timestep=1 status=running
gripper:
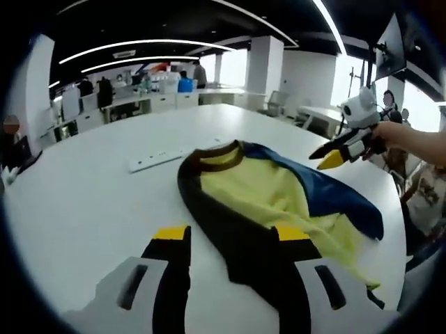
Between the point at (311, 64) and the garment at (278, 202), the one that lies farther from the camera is the point at (311, 64).
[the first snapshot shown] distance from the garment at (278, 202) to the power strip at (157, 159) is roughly 28.1 cm
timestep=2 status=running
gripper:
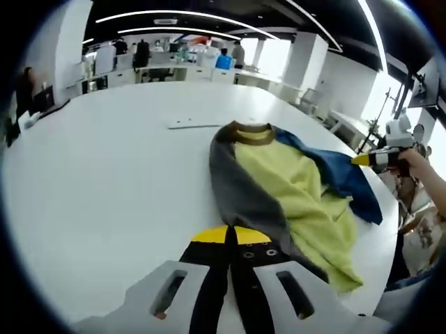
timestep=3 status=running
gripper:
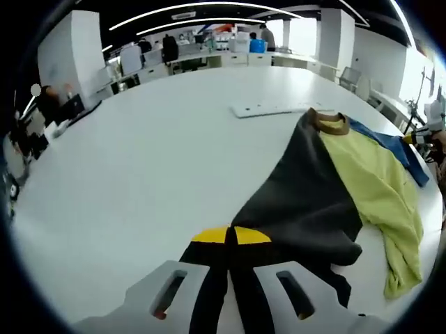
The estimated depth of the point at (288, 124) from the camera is 25.9 cm.
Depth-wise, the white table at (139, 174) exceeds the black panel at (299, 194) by 4.5 cm.
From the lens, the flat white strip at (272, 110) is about 29.6 cm away.
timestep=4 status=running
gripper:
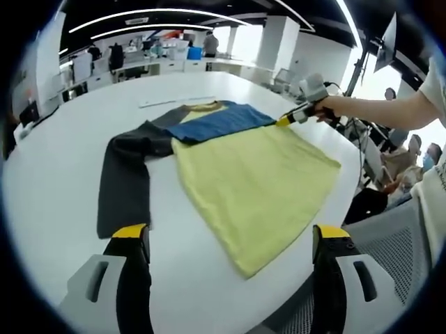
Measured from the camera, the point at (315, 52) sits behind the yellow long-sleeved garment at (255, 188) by 283.2 cm.
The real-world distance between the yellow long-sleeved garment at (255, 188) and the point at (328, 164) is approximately 25.0 cm.
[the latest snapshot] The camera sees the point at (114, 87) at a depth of 57.5 cm.
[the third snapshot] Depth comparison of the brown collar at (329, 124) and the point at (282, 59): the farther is the point at (282, 59).
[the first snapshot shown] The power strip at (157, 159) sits 32.3 cm from the camera.
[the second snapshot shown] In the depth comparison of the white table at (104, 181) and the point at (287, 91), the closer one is the white table at (104, 181).
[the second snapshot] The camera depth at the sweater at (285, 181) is 21.6 cm.
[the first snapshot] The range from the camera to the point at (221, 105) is 101.9 cm.
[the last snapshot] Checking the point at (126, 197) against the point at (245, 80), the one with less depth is the point at (126, 197).
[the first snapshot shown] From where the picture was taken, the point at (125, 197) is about 20.8 cm away.
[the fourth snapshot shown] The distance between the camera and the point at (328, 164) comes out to 33.5 cm.
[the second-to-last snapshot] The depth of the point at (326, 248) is 9.0 cm.
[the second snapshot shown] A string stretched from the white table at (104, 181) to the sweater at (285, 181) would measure 28.9 cm.
